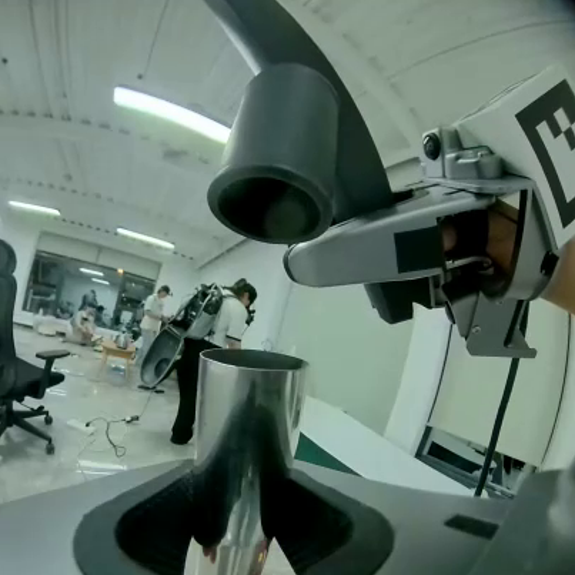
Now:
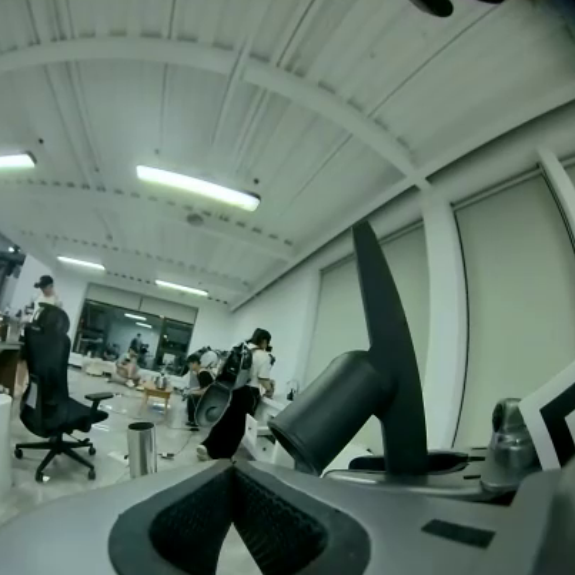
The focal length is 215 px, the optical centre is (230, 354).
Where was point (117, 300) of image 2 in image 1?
[72, 251]
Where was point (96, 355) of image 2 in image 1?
[48, 314]
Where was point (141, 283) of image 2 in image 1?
[100, 232]
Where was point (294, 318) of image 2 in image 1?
[269, 277]
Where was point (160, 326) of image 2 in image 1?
[118, 282]
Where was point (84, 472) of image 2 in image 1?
[42, 447]
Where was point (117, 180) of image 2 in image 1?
[87, 108]
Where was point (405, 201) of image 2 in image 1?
[405, 168]
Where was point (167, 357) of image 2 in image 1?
[125, 315]
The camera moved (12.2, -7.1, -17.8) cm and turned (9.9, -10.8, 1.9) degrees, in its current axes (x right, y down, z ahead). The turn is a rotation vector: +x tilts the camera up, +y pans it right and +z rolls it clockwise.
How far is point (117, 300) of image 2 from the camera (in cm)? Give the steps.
Same point in image 1: (72, 251)
Lens distortion: too large to triangulate
Estimated depth ≈ 486.0 cm
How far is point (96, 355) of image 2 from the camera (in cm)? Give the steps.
Same point in image 1: (48, 314)
Lens distortion: too large to triangulate
Estimated depth ≈ 485.8 cm
